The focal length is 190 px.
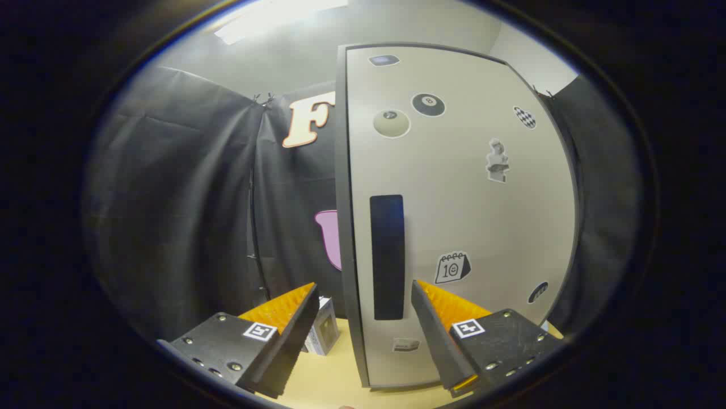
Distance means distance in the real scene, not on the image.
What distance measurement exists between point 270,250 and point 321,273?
0.308 metres

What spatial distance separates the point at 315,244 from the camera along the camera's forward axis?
2.768ft

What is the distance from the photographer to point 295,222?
2.813 feet

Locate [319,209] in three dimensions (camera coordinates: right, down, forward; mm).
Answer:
(-226, -14, 839)

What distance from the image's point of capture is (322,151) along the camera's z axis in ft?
2.710

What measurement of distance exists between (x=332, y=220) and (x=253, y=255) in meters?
0.539

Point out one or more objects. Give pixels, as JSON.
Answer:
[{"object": "checkered heart", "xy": [524, 117]}, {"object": "calendar page", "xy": [452, 268]}, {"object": "small box", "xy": [324, 332]}, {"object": "light wooden tabletop", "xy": [335, 375]}, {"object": "cabinet", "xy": [454, 198]}]

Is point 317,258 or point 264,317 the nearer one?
point 264,317

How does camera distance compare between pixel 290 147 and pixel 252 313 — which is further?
pixel 290 147

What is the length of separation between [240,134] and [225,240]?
0.685 m

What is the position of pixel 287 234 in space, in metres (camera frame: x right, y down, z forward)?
(-0.400, 0.131, 0.862)

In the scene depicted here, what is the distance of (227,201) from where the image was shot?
774 mm

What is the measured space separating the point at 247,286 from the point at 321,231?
60.5 cm

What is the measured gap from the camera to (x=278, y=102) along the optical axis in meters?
0.880

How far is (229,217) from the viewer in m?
0.787

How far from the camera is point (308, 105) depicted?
0.833 meters

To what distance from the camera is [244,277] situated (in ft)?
2.663

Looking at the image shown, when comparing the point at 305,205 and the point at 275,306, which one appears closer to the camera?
the point at 275,306
